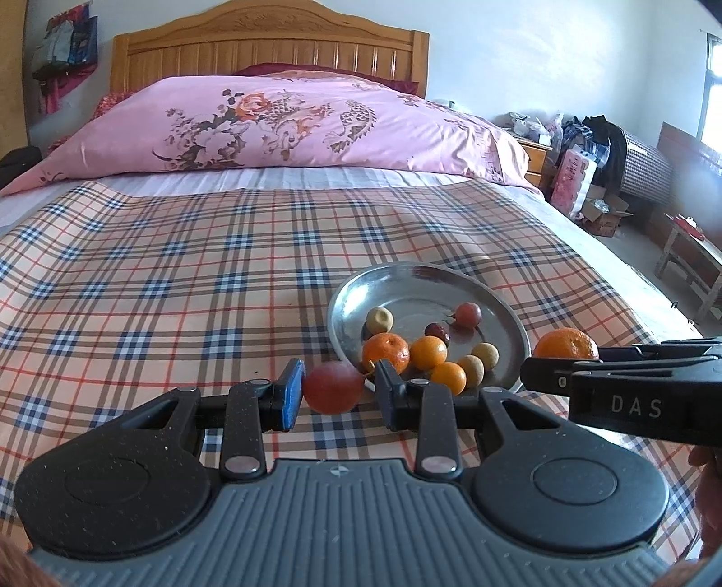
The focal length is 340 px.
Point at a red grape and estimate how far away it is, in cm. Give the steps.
Position in the image: (334, 386)
Edge pixels: (333, 361), (333, 414)
Apparent size = 414 − 361 = 53 px
Real size ≈ 2.3 cm
Distance from the camera = focal length × real size / apparent size = 340 × 2.3 / 53 = 14.8 cm
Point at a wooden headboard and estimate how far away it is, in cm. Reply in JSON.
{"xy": [237, 35], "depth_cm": 146.3}
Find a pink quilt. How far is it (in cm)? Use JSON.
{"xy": [214, 121], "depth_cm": 72.3}
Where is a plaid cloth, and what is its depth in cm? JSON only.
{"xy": [126, 300], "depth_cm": 34.8}
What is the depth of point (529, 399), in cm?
26.1
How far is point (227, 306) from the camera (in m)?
0.354
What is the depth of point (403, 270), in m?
0.398
